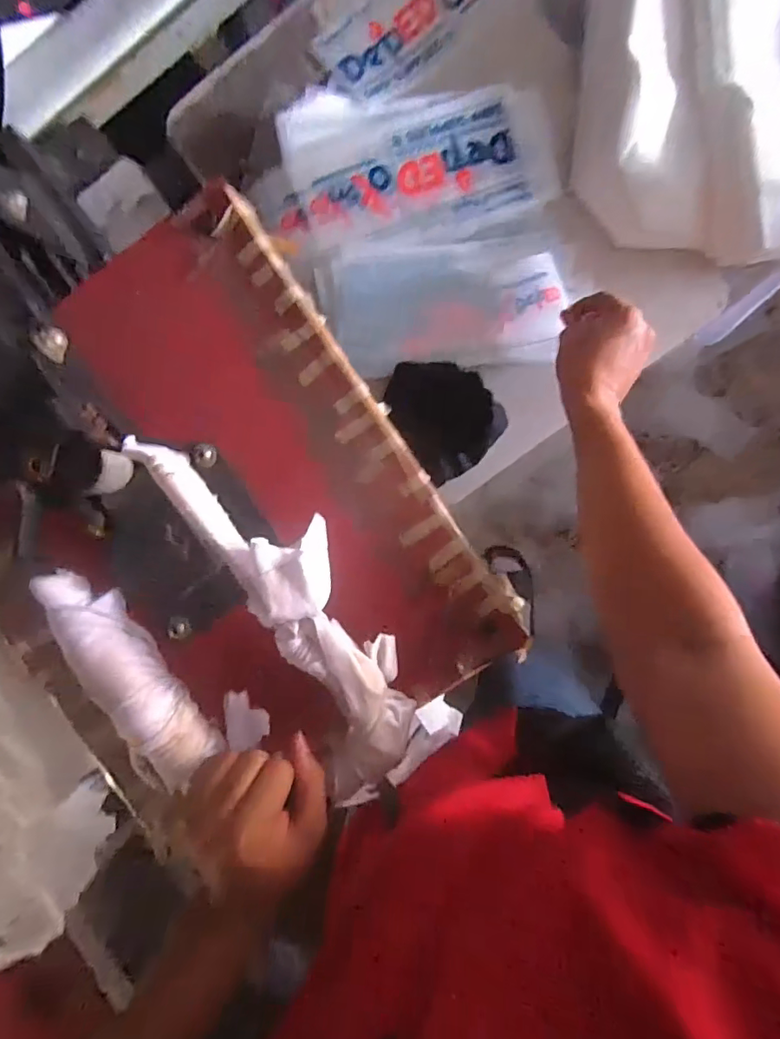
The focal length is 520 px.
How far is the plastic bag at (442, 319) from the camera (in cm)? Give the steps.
Endpoints: (322, 312), (567, 288)
Actual size ≈ 27.2 cm
Size in pixels = sqrt((567 - 322)^2 + (312 - 288)^2) = 246 px
Depth = focal length * actual size / size in pixels = 520 * 27.2 / 246 = 57.5 cm
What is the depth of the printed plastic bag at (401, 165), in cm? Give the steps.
Endpoints: (286, 176), (548, 124)
Actual size ≈ 28.8 cm
Size in pixels = sqrt((548 - 286)^2 + (176 - 124)^2) = 267 px
Depth = focal length * actual size / size in pixels = 520 * 28.8 / 267 = 56.1 cm
